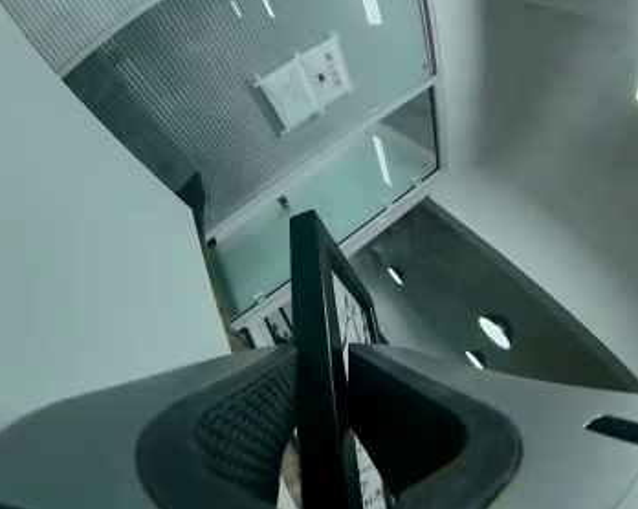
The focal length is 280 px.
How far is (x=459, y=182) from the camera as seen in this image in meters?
2.64

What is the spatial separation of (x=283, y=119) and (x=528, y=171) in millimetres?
2616

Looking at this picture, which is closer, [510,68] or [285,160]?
[285,160]

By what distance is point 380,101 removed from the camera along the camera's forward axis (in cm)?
165.9

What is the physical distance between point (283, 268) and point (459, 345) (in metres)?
4.91

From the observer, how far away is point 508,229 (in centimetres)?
223.0

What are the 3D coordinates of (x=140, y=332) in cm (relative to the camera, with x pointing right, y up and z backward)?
(-28.2, -13.1, -39.7)

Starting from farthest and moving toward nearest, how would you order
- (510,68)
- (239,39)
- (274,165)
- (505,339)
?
(505,339)
(510,68)
(274,165)
(239,39)

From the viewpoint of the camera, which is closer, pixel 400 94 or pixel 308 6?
pixel 308 6

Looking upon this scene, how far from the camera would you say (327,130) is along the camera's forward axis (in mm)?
1639

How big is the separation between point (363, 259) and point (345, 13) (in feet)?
19.53

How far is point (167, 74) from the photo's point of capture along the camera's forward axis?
1.00 meters

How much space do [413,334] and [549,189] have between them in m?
4.60

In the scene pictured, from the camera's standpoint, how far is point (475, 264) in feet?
13.00

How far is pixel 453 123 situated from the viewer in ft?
6.96

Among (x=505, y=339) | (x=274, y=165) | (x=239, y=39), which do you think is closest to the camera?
(x=239, y=39)

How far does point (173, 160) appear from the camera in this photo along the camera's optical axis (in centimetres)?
131.0

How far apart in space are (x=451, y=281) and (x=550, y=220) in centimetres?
281.4

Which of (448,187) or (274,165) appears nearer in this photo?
(274,165)

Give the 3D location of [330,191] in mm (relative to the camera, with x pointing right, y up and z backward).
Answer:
(121, 639, -2739)

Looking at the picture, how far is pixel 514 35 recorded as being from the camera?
165.4cm

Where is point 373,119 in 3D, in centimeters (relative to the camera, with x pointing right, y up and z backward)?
(37.4, 91.7, -172.8)

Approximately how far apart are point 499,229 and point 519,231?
0.614ft
